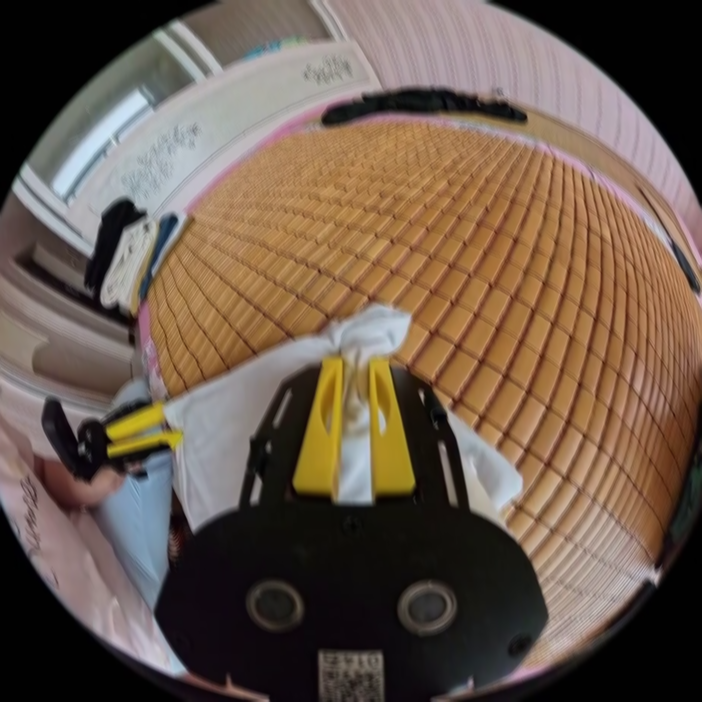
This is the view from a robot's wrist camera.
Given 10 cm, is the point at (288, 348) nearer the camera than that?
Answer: no
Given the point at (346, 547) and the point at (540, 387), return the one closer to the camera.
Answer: the point at (346, 547)
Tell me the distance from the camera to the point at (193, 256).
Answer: roughly 36 cm
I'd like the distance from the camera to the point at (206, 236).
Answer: roughly 38 cm
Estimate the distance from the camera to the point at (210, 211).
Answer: roughly 45 cm
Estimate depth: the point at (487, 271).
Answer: roughly 17 cm
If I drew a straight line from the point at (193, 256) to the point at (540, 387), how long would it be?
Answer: roughly 59 cm
